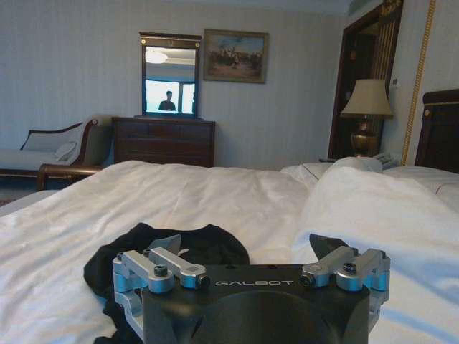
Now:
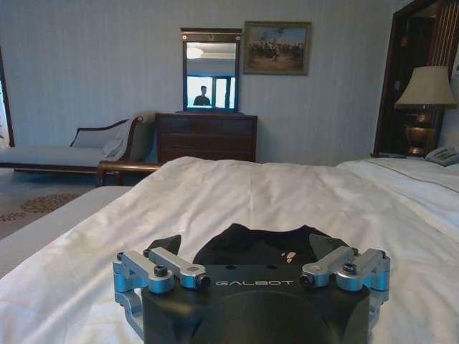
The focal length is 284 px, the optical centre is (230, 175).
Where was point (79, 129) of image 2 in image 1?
[30, 131]
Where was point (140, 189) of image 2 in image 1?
[68, 192]
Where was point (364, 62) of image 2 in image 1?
[318, 73]
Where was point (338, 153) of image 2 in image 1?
[295, 158]
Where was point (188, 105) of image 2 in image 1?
[148, 110]
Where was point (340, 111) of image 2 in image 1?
[296, 118]
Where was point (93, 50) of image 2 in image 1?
[47, 50]
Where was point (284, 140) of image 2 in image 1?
[243, 146]
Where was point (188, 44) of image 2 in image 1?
[147, 48]
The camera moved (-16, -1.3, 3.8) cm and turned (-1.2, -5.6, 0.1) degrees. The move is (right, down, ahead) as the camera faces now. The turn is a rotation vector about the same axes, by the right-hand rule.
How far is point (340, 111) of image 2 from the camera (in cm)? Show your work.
In image 1: (296, 118)
Lens distortion: small
Corrected for the turn = (296, 118) rotated by (1.2, 5.6, -0.1) degrees = (326, 110)
Disparity in x = 326 − 340 = -14 px
Pixels from centre = 326 − 230 = 96 px
Depth = (focal length × move right − pixels from centre × move ahead) / disparity = (284 × (-16) − 96 × 3.8) / (-14) = (-4544 − 364.8) / (-14) = -4908.8 / (-14) = 350.6 cm
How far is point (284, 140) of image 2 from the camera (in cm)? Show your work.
In image 1: (243, 146)
Lens distortion: small
Corrected for the turn = (243, 146) rotated by (1.2, 5.6, -0.1) degrees = (271, 140)
Disparity in x = 271 − 284 = -13 px
Pixels from centre = 271 − 230 = 41 px
Depth = (focal length × move right − pixels from centre × move ahead) / disparity = (284 × (-16) − 41 × 3.8) / (-13) = (-4544 − 155.8) / (-13) = -4699.8 / (-13) = 361.5 cm
